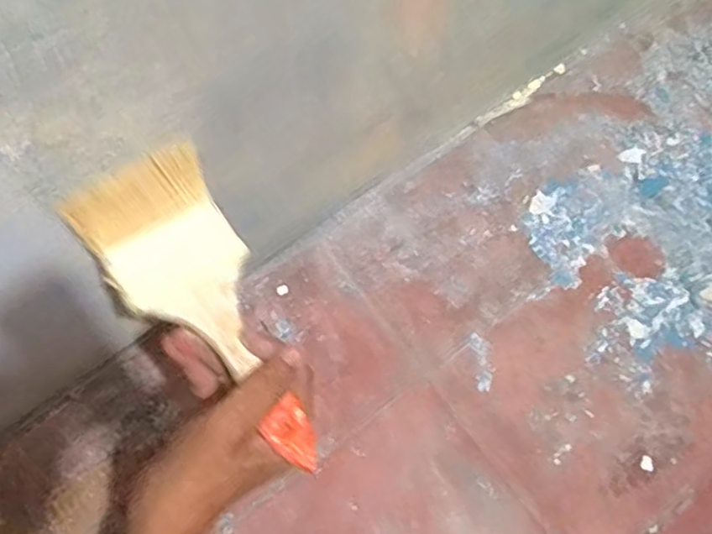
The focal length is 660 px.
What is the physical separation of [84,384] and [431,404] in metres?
0.282

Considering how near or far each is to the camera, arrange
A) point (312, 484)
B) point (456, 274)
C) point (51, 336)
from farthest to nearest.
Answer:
point (456, 274) → point (312, 484) → point (51, 336)

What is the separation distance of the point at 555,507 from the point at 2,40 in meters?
0.482

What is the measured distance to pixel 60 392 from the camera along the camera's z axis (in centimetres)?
52.5

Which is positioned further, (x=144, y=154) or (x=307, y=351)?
(x=307, y=351)

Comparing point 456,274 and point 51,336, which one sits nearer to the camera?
point 51,336

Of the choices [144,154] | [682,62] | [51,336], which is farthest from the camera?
[682,62]

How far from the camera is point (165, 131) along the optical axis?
35.5 cm

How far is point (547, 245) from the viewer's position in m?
0.596

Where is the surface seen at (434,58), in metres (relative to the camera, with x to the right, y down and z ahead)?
(0.058, -0.154, 0.483)

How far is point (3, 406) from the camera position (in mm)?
485

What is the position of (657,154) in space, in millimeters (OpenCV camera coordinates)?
(292, -109, 635)

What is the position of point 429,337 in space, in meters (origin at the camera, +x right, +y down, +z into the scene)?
(0.063, 0.060, 0.559)

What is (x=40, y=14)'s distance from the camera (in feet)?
0.826

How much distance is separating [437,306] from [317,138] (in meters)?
0.187

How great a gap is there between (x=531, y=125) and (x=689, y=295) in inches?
8.46

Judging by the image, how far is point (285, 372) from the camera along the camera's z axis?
1.168ft

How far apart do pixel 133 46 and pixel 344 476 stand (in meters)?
0.355

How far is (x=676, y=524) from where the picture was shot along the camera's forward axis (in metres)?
0.511

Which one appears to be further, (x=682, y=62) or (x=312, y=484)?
(x=682, y=62)

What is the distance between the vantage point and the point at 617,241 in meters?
0.601

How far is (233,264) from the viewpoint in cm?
38.3

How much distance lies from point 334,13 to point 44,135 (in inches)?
6.69
